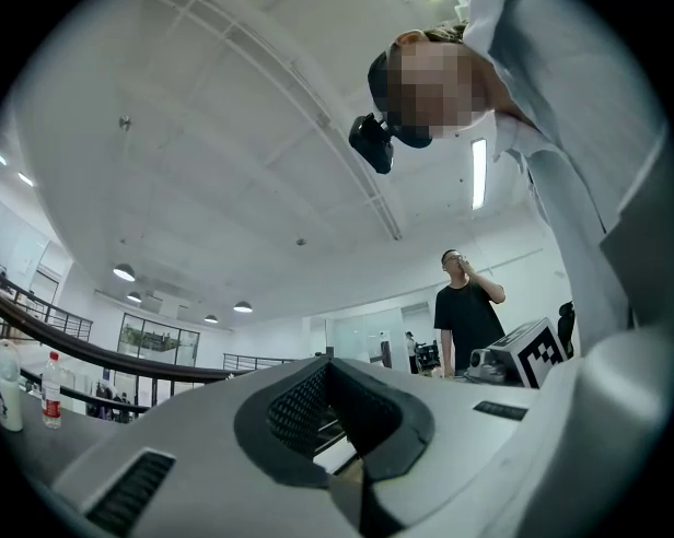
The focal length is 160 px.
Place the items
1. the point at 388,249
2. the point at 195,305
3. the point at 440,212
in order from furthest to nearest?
the point at 195,305 → the point at 388,249 → the point at 440,212

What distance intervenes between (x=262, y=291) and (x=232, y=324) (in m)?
2.56

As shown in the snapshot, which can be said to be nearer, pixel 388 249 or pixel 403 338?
pixel 388 249

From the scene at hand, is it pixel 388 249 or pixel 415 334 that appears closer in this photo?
pixel 388 249

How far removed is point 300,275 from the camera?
4.82 metres

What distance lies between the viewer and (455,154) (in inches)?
76.09

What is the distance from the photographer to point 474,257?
263.4 cm

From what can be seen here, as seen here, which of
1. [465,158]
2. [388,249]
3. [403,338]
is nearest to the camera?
[465,158]

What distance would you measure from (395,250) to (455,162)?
209.6 cm

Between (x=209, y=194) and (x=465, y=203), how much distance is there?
4.96 m

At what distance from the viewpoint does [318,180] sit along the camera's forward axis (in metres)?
2.54

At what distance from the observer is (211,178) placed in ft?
7.15

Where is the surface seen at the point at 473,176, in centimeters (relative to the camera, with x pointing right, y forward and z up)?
(182.3, 168.0, 124.3)

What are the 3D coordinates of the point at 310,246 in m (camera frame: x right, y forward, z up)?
(-0.677, 4.101, 0.570)

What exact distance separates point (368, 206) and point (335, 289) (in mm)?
2108

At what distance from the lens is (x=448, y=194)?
261.0 cm

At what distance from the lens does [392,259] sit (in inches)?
140.42

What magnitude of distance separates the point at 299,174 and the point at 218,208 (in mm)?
1803

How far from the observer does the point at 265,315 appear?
16.970 ft

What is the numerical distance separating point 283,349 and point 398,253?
14.215 ft

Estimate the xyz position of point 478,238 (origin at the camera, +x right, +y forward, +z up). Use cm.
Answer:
(279.5, 266.5, 60.5)

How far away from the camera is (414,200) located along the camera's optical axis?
280.8 cm

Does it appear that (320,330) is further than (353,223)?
Yes
